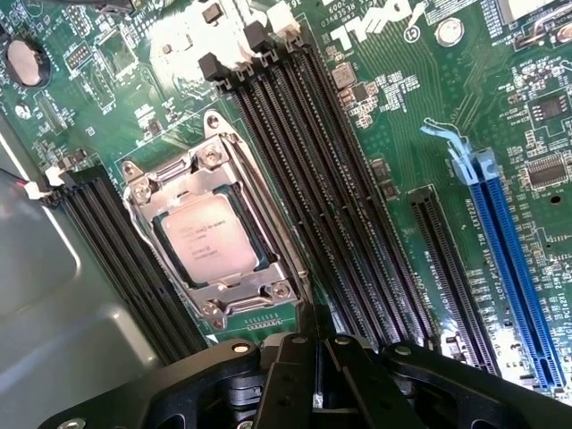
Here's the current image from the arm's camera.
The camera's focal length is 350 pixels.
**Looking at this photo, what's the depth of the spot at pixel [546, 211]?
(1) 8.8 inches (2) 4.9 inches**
(2) 4.9 inches

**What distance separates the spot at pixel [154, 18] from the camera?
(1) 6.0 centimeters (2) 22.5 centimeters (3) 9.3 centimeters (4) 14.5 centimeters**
(4) 14.5 centimeters

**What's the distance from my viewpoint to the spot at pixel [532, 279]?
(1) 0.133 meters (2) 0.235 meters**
(1) 0.133 meters

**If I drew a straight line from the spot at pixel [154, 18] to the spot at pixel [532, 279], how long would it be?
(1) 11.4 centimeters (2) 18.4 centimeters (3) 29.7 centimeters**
(2) 18.4 centimeters

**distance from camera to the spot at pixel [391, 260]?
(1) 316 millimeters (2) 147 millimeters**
(2) 147 millimeters

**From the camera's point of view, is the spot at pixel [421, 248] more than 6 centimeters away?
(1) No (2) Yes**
(2) Yes

